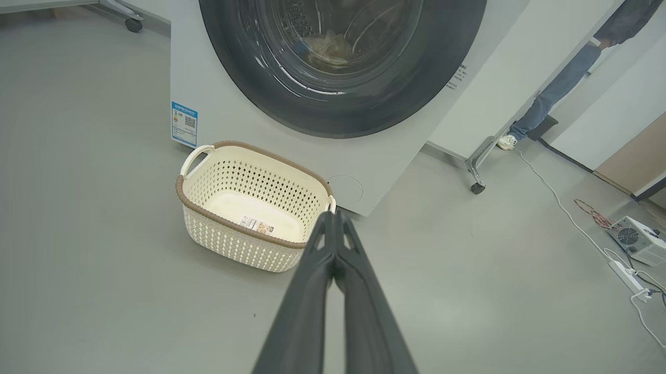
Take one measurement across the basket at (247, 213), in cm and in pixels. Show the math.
Actual span ~ 25.1 cm
Edges: (229, 257), (273, 154)
Apparent span = sqrt((273 - 229)**2 + (257 - 154)**2) = 112 px
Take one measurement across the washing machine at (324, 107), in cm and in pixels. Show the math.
Actual span ~ 64.3 cm
Edges: (171, 107), (450, 107)
Apparent span = 450 - 171 = 279 px
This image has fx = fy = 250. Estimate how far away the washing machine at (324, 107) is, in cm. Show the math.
Depth = focal length * actual span / apparent span = 250 * 64.3 / 279 = 57.6 cm
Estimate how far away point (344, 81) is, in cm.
54.4
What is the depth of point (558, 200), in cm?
174.6
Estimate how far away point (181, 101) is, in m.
0.599
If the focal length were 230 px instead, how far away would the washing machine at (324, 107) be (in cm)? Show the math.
Depth = focal length * actual span / apparent span = 230 * 64.3 / 279 = 53.0 cm
